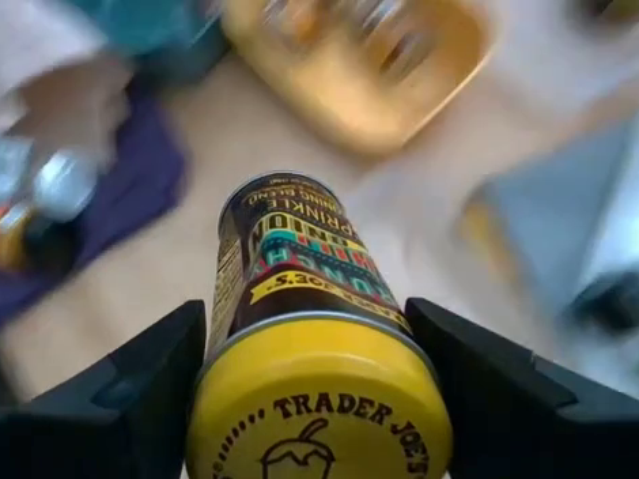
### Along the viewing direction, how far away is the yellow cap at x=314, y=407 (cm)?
7.0 cm

